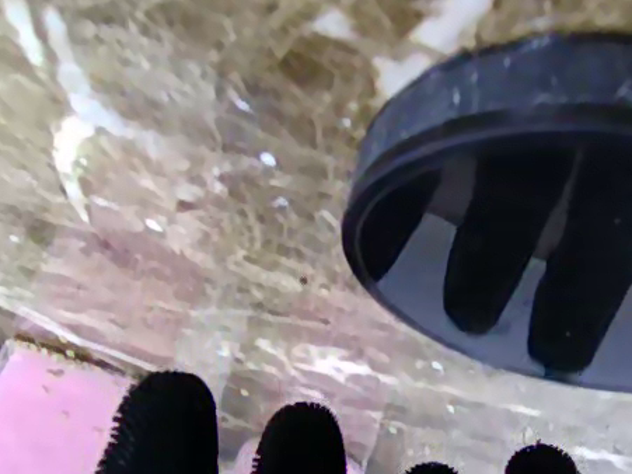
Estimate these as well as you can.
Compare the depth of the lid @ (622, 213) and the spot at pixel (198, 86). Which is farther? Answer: The spot at pixel (198, 86).
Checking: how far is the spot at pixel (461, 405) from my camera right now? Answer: About 0.229 m.
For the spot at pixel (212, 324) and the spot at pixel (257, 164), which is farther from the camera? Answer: The spot at pixel (212, 324).
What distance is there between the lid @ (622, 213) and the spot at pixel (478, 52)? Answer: About 0.029 m.
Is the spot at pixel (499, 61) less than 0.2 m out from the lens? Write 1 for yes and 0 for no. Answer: 1
